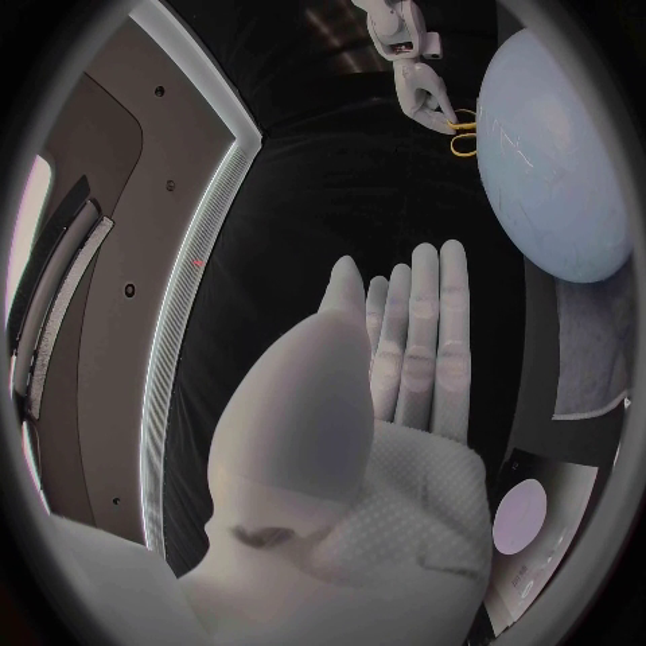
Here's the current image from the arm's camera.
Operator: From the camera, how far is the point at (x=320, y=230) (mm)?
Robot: 812 millimeters
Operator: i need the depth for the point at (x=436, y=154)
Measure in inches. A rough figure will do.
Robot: 25 inches
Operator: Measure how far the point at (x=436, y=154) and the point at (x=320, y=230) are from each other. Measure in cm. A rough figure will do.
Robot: 66 centimeters
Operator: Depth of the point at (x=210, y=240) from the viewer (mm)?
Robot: 1184 millimeters
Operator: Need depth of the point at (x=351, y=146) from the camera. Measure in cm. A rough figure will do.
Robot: 86 centimeters
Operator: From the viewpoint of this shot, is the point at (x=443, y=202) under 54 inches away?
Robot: Yes
